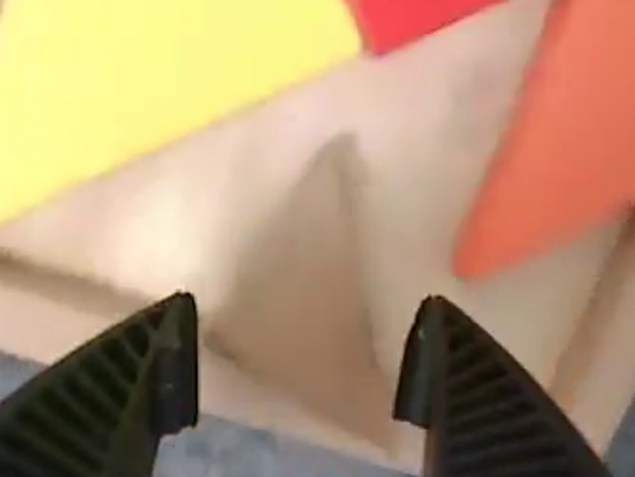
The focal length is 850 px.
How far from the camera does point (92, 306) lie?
13.3 cm

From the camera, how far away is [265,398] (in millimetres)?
142

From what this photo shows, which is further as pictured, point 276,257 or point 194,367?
point 276,257

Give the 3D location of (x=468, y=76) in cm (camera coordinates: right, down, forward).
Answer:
(2.3, -2.5, 13.2)

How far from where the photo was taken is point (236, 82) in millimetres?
123

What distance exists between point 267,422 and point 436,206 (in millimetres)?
45

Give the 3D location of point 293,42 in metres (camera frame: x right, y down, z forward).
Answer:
(-0.003, -0.028, 0.122)

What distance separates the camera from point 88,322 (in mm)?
133

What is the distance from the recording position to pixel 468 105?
5.23 inches

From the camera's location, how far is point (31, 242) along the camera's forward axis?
0.133 metres

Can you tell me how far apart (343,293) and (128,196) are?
0.038 m

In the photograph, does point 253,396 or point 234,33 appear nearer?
point 234,33

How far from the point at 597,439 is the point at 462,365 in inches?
1.96

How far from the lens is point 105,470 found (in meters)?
0.090

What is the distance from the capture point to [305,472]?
15.4 cm

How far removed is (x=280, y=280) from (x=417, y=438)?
35 millimetres

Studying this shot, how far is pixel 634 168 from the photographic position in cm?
13.4

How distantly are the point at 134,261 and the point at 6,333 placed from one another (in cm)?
2.2

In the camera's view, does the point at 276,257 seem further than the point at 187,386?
Yes

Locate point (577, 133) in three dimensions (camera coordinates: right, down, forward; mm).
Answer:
(39, -16, 131)

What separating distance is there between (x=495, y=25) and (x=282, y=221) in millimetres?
44
